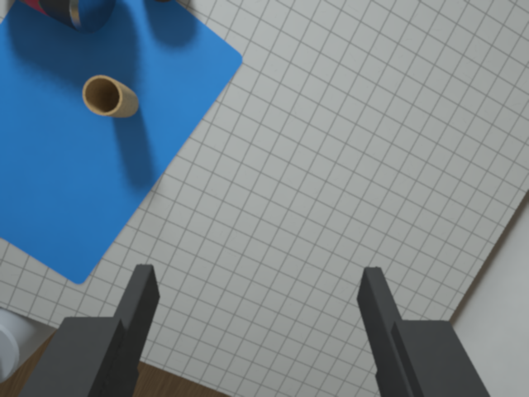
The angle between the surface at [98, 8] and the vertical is 0°.
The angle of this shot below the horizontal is 80°.
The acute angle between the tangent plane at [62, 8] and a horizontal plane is 49°.
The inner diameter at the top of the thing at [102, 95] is 3.1 cm.
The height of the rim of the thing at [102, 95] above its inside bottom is 5.4 cm.
